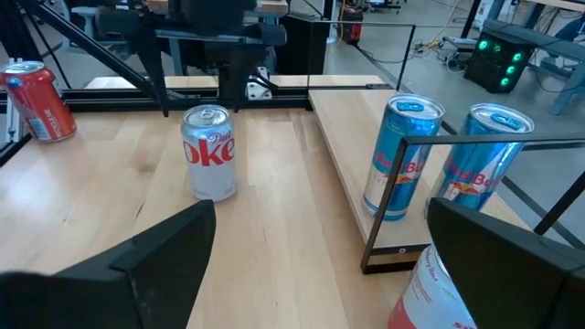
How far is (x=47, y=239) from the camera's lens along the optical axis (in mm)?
354

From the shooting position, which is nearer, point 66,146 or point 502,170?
point 502,170

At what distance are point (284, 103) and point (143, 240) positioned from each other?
23.45 inches

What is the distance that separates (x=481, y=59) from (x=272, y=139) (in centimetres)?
329.8

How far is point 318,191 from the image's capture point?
1.448ft

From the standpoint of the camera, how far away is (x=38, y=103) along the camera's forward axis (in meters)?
0.467

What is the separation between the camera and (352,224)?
1.290ft

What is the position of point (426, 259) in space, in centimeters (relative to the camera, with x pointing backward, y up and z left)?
(-22.1, -7.1, -10.0)

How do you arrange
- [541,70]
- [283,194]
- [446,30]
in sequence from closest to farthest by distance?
[283,194], [541,70], [446,30]

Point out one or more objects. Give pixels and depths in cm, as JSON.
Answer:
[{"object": "shelf", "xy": [343, 145], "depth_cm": 46.5}]

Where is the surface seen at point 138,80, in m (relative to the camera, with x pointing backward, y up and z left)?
(-0.583, 0.162, 0.302)

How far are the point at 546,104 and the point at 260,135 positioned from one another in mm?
3279

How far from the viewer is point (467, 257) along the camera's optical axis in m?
0.087

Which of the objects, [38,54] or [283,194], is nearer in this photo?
[283,194]

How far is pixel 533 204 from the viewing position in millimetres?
1661

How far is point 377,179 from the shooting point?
31.9cm

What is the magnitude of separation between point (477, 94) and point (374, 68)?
1022 mm

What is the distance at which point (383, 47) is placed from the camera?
374.1 cm
